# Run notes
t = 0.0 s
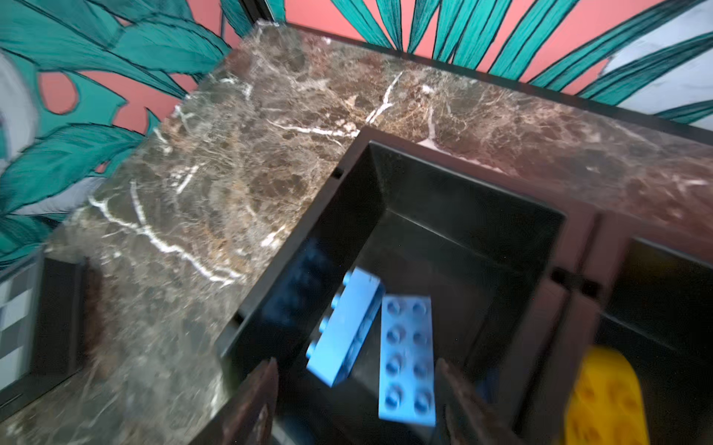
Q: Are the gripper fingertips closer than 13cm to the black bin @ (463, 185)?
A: yes
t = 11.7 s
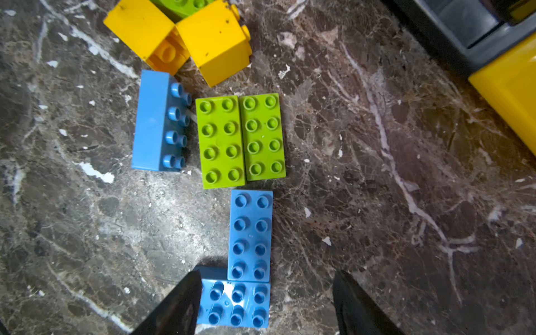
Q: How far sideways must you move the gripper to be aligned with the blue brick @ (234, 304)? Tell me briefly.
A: 2.2cm to the left, approximately.
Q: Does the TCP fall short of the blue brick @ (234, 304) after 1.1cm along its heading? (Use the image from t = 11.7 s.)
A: yes
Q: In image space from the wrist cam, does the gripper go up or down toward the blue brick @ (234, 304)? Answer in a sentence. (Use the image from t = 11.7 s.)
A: The answer is down.
